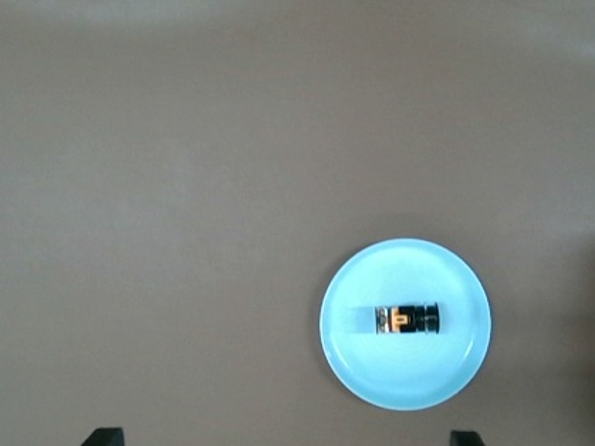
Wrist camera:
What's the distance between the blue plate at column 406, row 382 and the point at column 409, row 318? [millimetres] Approximately 81 mm.
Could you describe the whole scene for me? A round, light blue plate sits toward the lower right of a mostly empty greyish-brown surface, holding a small dark object with an orange and a clear or silvery part. Two dark tips, probably the gripper's fingers, poke in at the bottom edge.
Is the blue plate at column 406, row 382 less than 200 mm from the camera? Nope.
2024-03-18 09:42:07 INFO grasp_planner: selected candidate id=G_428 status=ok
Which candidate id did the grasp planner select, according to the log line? G_428
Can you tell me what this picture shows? It shows a light blue plate on a plain greyish-brown surface, with a small black object with an orange mark lying on it.
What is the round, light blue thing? It's a plate.
